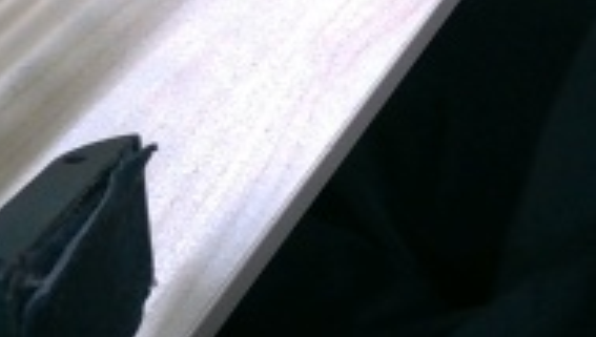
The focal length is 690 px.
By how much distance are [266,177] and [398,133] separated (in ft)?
0.52

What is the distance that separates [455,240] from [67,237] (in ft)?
0.70

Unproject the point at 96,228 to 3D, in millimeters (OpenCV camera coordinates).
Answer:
(-22, 7, 78)

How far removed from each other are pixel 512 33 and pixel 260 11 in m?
0.16

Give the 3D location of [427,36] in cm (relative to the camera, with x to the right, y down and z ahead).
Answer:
(2.9, -2.9, 14.8)

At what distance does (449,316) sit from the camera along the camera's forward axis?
0.759ft

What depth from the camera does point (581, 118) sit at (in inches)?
10.12

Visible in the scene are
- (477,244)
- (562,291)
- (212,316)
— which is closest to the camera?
(212,316)

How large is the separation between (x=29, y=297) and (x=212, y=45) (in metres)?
0.08

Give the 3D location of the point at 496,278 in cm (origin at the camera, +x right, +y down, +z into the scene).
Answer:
(7.6, 4.2, 26.0)

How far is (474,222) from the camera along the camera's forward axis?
0.869ft

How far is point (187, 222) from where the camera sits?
124mm

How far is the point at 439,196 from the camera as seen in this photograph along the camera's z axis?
0.27 metres

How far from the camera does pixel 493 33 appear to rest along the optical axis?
10.84 inches

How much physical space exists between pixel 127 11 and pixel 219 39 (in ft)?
0.07

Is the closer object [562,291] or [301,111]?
[301,111]

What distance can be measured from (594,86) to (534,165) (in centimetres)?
3.9

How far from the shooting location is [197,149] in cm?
12.9

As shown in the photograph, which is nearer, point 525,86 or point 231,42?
point 231,42

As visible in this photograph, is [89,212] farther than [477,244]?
No

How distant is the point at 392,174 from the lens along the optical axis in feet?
0.91

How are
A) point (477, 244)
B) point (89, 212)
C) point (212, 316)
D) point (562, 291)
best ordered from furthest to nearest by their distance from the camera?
point (477, 244) → point (562, 291) → point (212, 316) → point (89, 212)

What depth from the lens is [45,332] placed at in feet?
0.22
